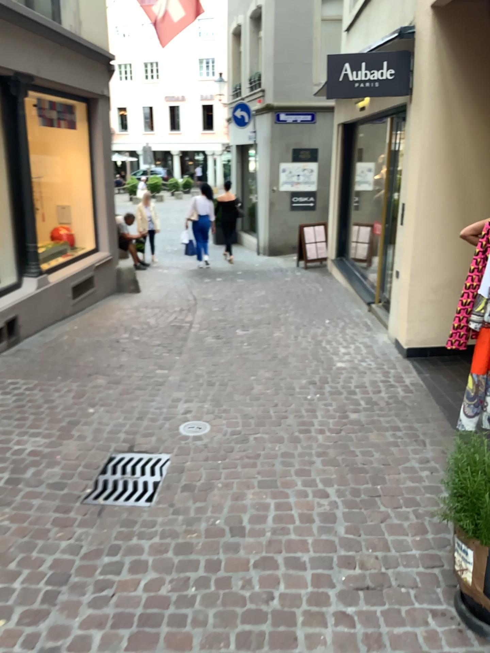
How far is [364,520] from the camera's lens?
2.60 meters

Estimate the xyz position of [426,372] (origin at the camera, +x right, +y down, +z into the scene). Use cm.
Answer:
(152, 44, 461)

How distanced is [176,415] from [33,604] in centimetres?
181

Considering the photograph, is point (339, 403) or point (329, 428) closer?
point (329, 428)

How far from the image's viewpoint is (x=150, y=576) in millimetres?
2254

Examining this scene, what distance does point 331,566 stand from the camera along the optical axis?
229 cm

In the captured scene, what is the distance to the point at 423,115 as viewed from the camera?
4.44 m

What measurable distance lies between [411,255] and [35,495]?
3452mm

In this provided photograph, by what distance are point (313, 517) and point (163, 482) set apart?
0.87 m

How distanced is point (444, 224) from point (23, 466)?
3.69 meters

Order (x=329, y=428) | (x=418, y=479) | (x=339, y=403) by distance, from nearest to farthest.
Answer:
(x=418, y=479)
(x=329, y=428)
(x=339, y=403)

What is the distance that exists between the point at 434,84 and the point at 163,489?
3.68 meters

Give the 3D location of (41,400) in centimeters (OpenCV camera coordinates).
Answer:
(-148, 59, 402)

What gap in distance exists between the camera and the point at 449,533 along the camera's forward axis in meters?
2.22

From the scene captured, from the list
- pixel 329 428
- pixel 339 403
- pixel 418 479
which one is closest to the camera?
pixel 418 479

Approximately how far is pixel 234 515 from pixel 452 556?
1001mm

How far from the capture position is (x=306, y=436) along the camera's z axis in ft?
11.4

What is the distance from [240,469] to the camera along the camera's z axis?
10.2 feet

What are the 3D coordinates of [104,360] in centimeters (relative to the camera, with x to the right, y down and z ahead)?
(-125, 36, 495)

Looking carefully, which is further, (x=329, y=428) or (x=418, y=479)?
(x=329, y=428)

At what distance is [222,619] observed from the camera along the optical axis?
2.01m

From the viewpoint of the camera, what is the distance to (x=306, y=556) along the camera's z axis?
7.72ft
